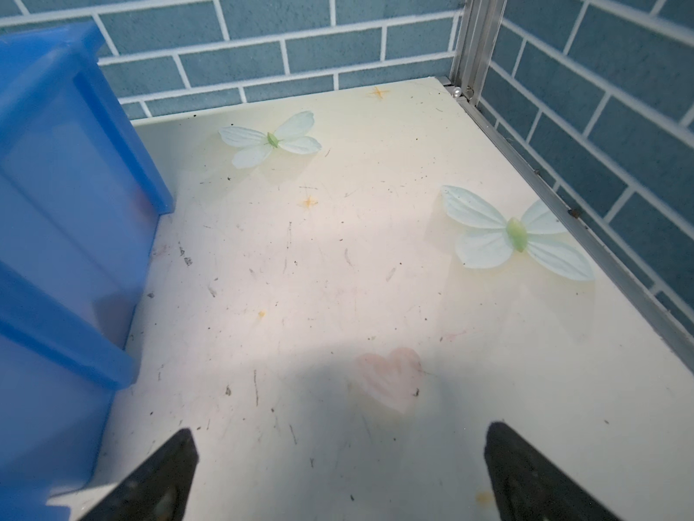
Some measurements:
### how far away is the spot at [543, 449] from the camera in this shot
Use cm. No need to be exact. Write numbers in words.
fourteen centimetres

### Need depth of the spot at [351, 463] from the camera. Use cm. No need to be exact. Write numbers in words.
fourteen centimetres

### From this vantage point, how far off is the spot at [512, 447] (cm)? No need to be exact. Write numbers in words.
eight centimetres

